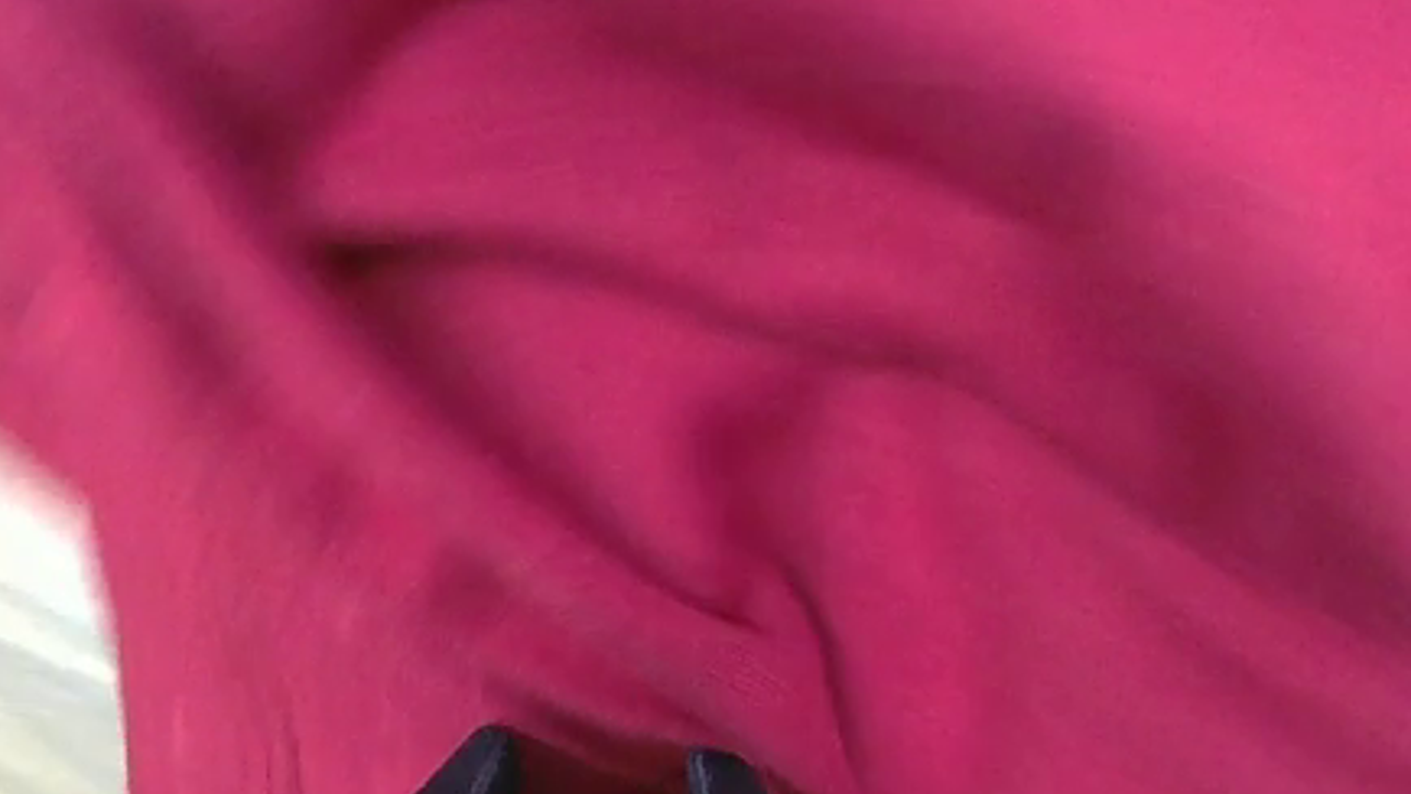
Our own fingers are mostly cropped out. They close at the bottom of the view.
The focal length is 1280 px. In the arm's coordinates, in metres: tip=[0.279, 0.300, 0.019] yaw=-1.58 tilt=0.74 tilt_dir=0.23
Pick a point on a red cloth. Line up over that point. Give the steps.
Red cloth: at (996, 320)
Where the gripper would land: (597, 754)
Gap right in the image ≈ 0.045 m
Gap up in the image ≈ 0.049 m
Image right, in the arm's axes = (cos(yaw), sin(yaw)) = (cos(-1.58), sin(-1.58)) = (-0.009, -1.000)
Image up, in the arm's axes = (-sin(yaw), cos(yaw)) = (1.000, -0.009)
Move = gap right × image right + gap up × image up = 0.045 × (-0.009, -1.000) + 0.049 × (1.000, -0.009) = (0.049, -0.045) m
New position = tip + move = (0.279, 0.300) + (0.049, -0.045) = (0.328, 0.255) m
Length of the move = √(0.049² + (-0.045)²) = 0.067 m
Lined up before moving (within 0.02 m)? 0.067 ≥ 0.02, so no
